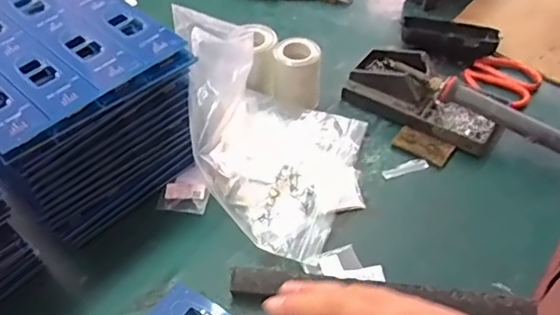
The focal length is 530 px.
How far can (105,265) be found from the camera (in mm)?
454

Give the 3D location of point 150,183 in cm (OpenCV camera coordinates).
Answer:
(-12.2, 2.6, 49.6)

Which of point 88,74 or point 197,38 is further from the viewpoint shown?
point 197,38

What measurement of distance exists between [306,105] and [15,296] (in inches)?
13.01

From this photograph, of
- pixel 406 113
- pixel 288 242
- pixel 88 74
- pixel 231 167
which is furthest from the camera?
pixel 406 113

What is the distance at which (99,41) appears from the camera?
43.7 centimetres

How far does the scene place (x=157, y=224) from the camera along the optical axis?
483 mm

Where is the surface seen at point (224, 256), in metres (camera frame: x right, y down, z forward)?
(-0.050, 0.088, 0.458)

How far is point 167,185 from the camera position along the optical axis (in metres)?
0.502

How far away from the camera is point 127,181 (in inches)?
18.79

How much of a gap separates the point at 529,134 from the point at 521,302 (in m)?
0.188

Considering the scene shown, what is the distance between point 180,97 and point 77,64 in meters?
0.092

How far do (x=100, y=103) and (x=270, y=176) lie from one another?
16.1cm

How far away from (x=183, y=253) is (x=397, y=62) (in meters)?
0.298

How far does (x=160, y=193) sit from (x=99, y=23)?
0.506ft

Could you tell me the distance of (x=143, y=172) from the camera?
19.19 inches

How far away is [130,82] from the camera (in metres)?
0.415

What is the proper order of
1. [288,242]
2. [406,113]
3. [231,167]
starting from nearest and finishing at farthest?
[288,242]
[231,167]
[406,113]

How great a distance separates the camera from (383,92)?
0.567 meters

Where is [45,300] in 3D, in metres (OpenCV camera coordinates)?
(-0.196, 0.119, 0.424)

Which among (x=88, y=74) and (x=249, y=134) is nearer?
(x=88, y=74)

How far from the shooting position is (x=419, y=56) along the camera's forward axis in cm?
57.0
